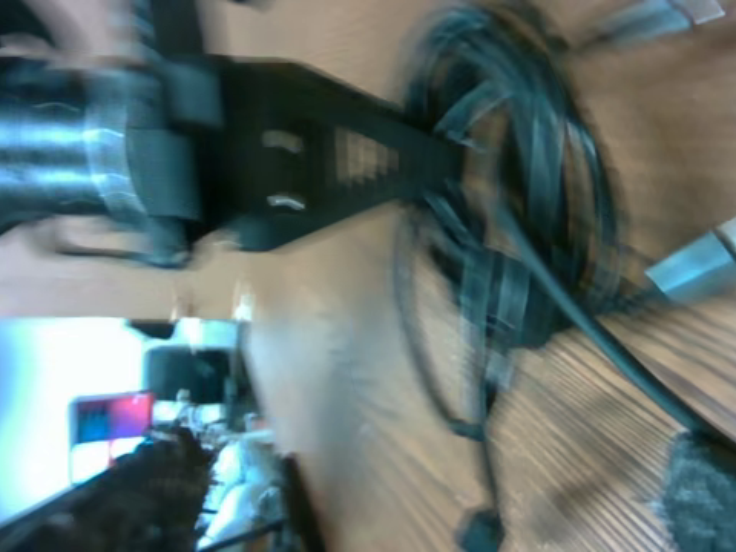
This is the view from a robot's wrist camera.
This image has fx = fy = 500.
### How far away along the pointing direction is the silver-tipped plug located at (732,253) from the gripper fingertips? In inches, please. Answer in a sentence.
Along the tool axis, the silver-tipped plug located at (732,253) sits beyond the tool tip by 2.0 in.

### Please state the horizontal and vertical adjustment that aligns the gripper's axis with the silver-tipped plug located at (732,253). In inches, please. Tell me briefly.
The gripper should go 3.0 in right and 0.8 in up.

